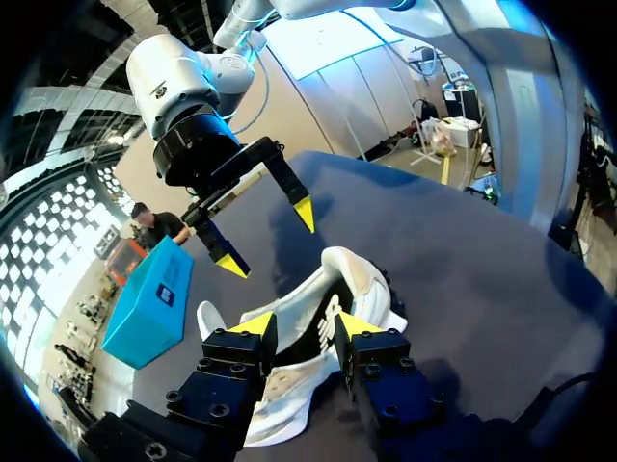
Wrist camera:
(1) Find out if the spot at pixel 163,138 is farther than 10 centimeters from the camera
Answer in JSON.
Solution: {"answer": true}
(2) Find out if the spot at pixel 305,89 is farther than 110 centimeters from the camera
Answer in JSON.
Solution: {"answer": true}
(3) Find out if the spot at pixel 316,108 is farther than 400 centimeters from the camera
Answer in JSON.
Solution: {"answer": false}
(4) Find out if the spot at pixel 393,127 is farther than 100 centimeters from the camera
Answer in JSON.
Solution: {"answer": true}
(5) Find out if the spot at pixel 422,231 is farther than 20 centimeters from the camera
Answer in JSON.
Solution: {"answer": true}
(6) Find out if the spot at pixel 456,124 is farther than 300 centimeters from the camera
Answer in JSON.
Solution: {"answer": false}
